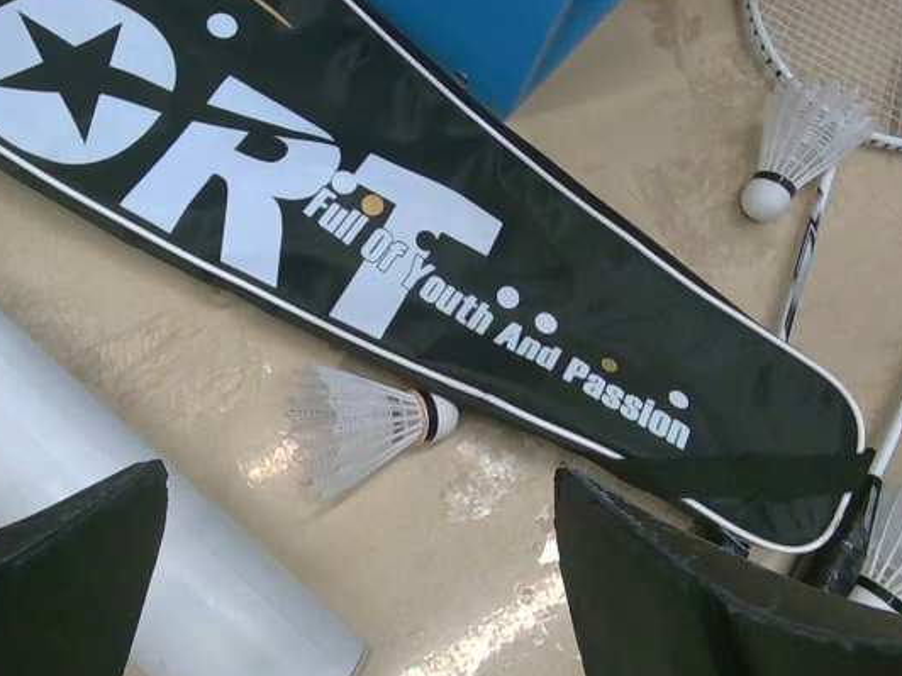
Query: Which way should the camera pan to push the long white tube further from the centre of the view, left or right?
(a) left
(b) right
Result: b
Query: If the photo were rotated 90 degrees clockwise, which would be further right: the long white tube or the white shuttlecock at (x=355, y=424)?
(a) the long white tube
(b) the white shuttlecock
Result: b
